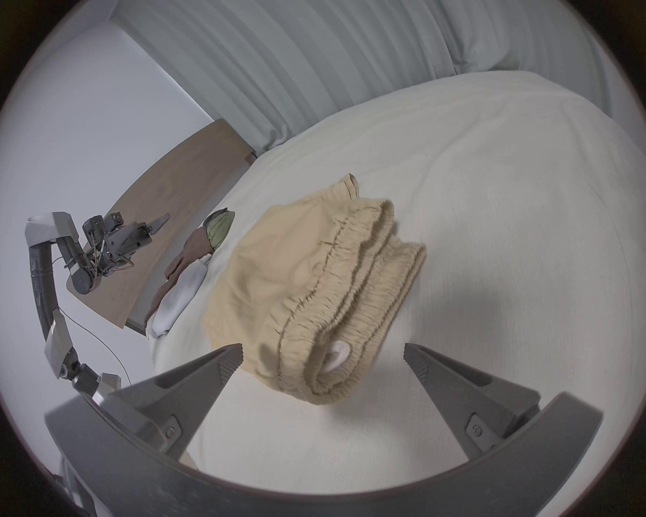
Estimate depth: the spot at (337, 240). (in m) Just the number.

0.146

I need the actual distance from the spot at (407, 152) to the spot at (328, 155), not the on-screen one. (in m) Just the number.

0.235

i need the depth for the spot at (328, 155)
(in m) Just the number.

0.416

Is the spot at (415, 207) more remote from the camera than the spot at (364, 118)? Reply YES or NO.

NO.

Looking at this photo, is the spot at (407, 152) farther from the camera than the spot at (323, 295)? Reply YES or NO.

YES.

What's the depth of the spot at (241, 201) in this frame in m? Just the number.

0.646

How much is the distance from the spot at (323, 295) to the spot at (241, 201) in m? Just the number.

0.670

